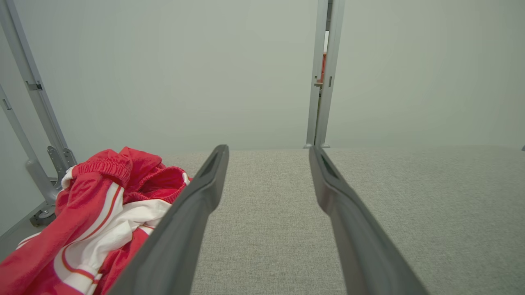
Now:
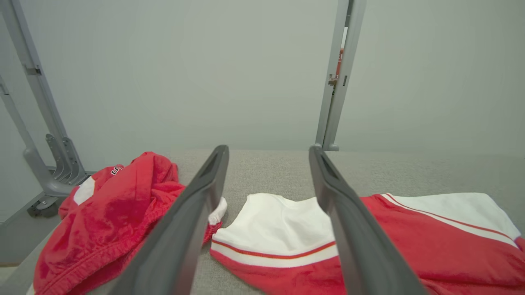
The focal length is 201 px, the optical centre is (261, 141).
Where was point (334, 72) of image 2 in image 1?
[319, 74]
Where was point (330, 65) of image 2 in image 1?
[314, 67]
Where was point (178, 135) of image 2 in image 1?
[173, 142]
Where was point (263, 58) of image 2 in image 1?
[250, 64]
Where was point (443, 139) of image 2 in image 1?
[433, 134]
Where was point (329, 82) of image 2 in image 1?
[315, 84]
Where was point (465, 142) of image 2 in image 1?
[455, 136]
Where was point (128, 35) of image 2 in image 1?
[122, 48]
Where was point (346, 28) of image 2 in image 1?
[327, 33]
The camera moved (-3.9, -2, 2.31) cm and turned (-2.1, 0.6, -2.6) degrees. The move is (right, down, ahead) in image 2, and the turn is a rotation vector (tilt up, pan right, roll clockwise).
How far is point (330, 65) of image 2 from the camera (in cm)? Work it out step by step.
Same point in image 1: (314, 67)
Lens distortion: small
Without the rotation = (314, 67) rotated by (2.1, -0.6, 2.6) degrees = (316, 61)
Parallax in x = 316 - 330 = -14 px
Pixels from centre = 316 - 261 = 55 px
Depth = (focal length × move right - pixels from centre × move ahead) / parallax = (201 × (-3.9) - 55 × 2.31) / (-14) = (-783.9 - 127.05) / (-14) = -910.95 / (-14) = 65.1 cm
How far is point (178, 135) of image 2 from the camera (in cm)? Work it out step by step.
Same point in image 1: (173, 142)
Lens distortion: small
Without the rotation = (173, 142) rotated by (2.1, -0.6, 2.6) degrees = (171, 131)
Parallax in x = 171 - 178 = -7 px, too small to triangulate
Depth ≈ 75.8 cm
